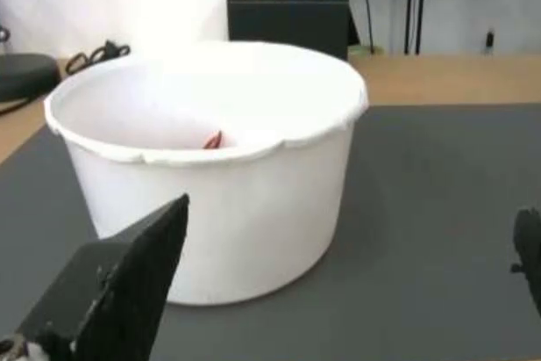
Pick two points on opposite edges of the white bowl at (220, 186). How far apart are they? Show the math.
Real size ≈ 22.0 cm
Opposite edges: (194, 44), (242, 300)
Size in the image = sqrt((242 - 194)^2 + (300 - 44)^2) = 260 px
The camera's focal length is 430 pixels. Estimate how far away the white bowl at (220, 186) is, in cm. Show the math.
Distance = focal length * real size / size in the image = 430 * 22.0 / 260 = 36.4 cm
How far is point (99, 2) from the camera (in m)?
0.779
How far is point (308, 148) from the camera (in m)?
0.256
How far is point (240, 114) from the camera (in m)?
0.425
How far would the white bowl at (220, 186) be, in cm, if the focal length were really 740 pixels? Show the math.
Distance = focal length * real size / size in the image = 740 * 22.0 / 260 = 62.6 cm
